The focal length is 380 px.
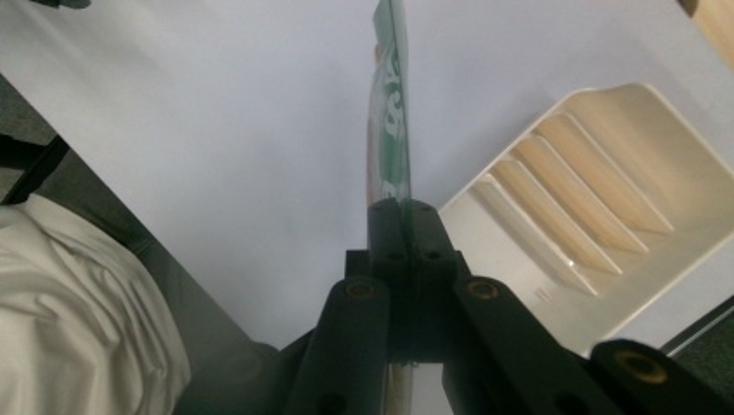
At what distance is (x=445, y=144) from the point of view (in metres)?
0.345

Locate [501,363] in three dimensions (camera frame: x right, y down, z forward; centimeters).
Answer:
(2.0, 2.3, 5.4)

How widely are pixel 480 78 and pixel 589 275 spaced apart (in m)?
0.198

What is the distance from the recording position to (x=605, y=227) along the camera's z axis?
312 mm

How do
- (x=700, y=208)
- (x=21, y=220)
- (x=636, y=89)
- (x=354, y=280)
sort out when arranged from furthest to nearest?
(x=21, y=220), (x=700, y=208), (x=636, y=89), (x=354, y=280)

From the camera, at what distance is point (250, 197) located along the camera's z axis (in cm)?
36.4

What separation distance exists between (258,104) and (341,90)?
79mm

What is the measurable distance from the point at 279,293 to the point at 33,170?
0.529 metres

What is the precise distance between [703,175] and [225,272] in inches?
16.08

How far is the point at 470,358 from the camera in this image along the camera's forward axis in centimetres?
6.7

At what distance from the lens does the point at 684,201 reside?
0.295 metres

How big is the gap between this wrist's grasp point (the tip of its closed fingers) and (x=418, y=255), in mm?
26

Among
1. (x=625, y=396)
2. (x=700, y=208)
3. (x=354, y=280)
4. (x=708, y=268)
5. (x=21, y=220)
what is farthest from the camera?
(x=21, y=220)

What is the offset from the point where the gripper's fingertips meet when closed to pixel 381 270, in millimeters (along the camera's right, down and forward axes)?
(-5, 8, -27)

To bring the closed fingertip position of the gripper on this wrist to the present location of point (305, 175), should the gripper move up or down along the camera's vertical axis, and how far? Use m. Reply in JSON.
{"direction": "up", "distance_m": 0.036}

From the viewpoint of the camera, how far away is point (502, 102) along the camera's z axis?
0.337 meters

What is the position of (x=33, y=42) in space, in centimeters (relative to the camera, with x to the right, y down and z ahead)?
(-31.8, -15.8, 35.8)

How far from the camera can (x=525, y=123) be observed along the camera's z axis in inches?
13.36

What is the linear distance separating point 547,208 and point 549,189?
1.7 centimetres

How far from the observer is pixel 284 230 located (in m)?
0.366

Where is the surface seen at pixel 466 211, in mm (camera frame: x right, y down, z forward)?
(93, 4, 350)

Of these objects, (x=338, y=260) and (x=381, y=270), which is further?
(x=338, y=260)

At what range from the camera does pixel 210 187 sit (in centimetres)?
36.5

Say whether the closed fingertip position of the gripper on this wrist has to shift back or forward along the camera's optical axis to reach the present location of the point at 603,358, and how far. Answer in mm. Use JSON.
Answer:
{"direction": "back", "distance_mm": 56}

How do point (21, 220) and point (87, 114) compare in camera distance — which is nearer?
point (87, 114)

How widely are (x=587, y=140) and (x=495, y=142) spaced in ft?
0.241

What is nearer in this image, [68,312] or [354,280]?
[354,280]
